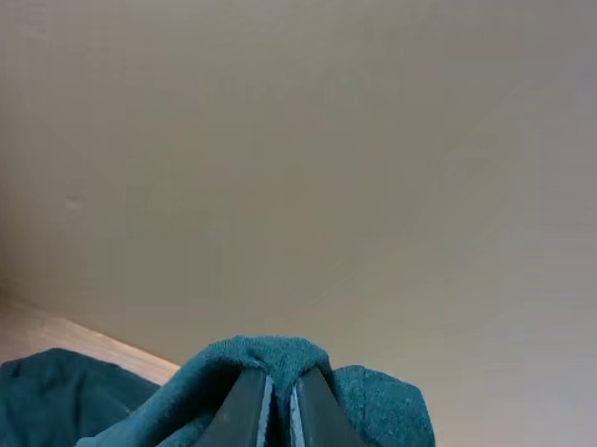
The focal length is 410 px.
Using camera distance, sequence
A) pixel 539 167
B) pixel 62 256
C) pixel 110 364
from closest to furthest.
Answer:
1. pixel 539 167
2. pixel 110 364
3. pixel 62 256

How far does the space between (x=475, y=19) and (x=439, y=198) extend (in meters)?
0.176

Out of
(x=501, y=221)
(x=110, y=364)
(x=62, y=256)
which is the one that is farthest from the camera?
(x=62, y=256)

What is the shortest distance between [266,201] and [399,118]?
18.5cm

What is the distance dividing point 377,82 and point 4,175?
559 millimetres

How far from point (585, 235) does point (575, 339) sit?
14.8cm

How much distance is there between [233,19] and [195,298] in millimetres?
396

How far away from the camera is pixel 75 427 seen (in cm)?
47.7

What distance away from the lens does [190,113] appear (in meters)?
0.468

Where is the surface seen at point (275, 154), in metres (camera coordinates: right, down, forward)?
(-0.027, -0.080, 0.468)

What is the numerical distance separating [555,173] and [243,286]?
403mm

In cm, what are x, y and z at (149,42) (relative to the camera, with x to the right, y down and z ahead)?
(-16.5, -20.0, 43.9)

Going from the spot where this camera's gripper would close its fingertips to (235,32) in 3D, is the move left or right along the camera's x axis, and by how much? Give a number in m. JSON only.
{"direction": "left", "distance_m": 0.061}

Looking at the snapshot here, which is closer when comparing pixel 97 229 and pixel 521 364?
pixel 521 364

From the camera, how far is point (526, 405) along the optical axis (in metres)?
0.562

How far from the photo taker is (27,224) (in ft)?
2.061

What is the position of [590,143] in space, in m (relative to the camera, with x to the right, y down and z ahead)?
(0.274, -0.076, 0.385)

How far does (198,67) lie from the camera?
440 mm

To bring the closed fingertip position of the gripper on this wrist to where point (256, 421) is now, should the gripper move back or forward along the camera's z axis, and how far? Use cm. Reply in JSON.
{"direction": "back", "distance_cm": 3.4}

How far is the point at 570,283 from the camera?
459 millimetres

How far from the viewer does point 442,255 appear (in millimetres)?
480

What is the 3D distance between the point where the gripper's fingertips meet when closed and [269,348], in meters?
0.010

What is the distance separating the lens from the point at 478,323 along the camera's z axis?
515mm

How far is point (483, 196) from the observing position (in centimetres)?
43.4

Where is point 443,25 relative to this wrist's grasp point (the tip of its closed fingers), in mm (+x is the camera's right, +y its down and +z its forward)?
(135, -213, 271)

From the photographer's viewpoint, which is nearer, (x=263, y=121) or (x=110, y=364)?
(x=263, y=121)

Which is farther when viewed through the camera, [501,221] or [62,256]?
[62,256]
